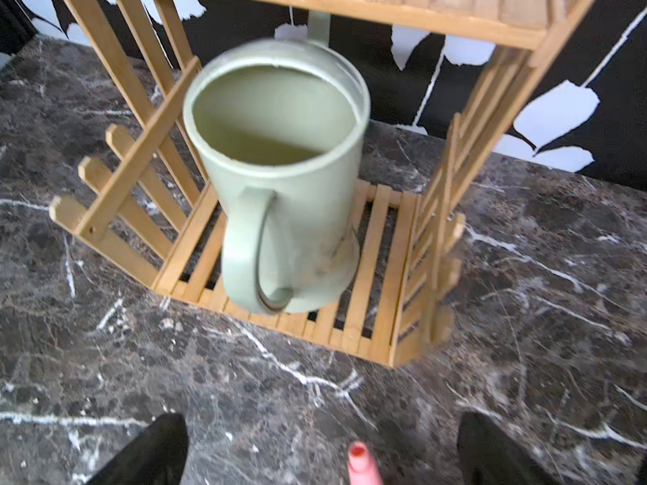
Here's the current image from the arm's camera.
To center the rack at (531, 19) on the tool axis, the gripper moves 9.7cm right and 11.1cm up.
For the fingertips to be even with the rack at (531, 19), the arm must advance 11.0cm.
